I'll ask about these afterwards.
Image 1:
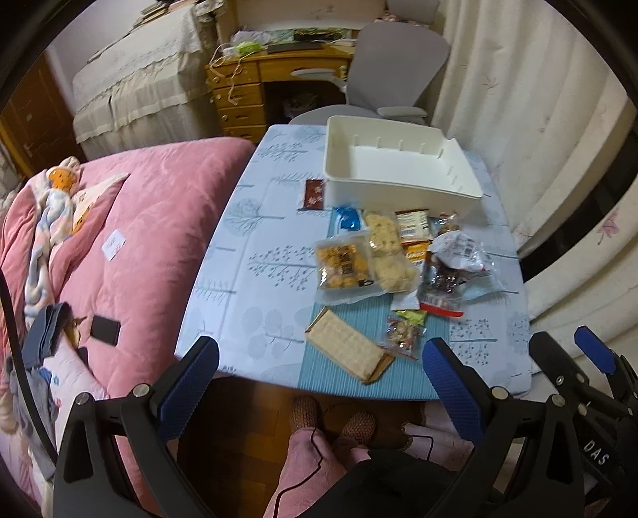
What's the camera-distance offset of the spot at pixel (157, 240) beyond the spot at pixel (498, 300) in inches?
9.2 in

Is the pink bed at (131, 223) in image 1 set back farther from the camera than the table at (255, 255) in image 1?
Yes

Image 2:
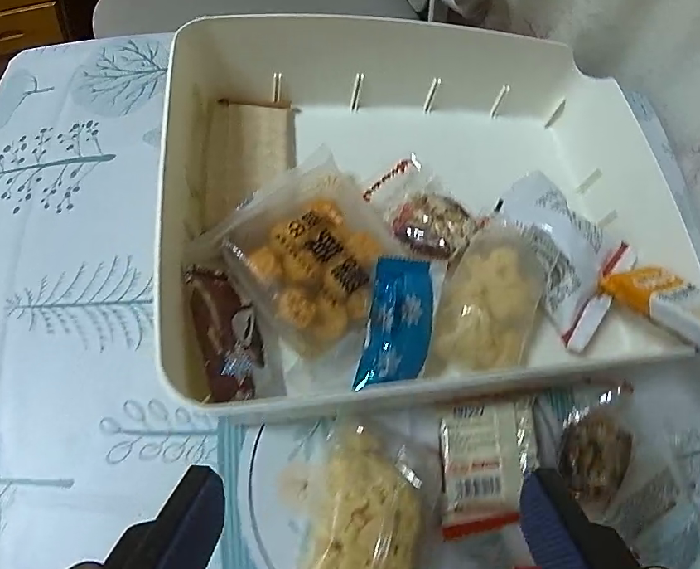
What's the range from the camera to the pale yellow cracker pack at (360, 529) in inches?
9.4 in

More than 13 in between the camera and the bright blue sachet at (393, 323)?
No

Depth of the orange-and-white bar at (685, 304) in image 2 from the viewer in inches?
10.0 in

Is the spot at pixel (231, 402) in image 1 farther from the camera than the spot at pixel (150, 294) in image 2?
Yes

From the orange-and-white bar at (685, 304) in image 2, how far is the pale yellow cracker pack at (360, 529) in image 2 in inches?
8.9 in

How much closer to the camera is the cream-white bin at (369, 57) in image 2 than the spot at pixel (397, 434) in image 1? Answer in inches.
17.9 in

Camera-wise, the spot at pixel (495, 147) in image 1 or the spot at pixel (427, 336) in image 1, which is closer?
The spot at pixel (427, 336) in image 1

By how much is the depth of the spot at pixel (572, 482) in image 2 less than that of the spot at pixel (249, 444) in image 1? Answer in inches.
21.5 in

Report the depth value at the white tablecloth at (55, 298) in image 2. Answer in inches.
11.4 in

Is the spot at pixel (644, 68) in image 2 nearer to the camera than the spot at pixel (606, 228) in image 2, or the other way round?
The spot at pixel (606, 228) in image 2

